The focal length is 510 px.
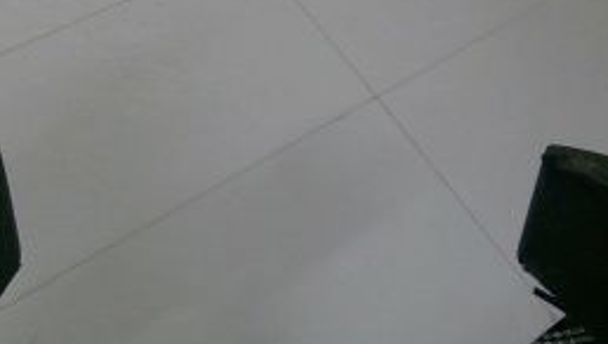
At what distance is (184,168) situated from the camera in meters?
0.19

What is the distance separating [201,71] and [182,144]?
0.112ft

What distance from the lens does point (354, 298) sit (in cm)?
18.2

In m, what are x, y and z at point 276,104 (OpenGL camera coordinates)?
(-0.011, 0.027, -0.209)

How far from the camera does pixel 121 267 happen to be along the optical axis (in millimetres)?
169

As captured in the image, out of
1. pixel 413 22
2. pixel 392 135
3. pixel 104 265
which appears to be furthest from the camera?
pixel 413 22

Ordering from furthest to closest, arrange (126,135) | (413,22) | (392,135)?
(413,22)
(392,135)
(126,135)

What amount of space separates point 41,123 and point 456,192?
162 millimetres

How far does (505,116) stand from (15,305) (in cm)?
20.3

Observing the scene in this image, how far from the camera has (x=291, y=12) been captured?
0.753ft

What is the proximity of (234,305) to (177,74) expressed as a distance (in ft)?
0.31

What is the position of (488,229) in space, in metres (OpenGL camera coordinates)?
(0.070, -0.022, -0.204)

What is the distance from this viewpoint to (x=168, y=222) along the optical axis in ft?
0.59

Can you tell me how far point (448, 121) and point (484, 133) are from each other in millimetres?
15

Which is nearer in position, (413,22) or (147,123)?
(147,123)

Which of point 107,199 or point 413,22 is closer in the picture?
point 107,199

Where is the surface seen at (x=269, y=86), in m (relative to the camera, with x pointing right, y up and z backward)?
(-0.014, 0.035, -0.212)

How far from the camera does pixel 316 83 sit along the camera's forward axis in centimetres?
21.7

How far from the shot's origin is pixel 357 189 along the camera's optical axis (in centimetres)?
20.0

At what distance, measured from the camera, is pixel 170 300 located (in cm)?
16.8

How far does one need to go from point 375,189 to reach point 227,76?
0.07 m

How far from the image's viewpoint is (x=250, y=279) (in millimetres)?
177

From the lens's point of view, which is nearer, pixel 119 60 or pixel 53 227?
pixel 53 227
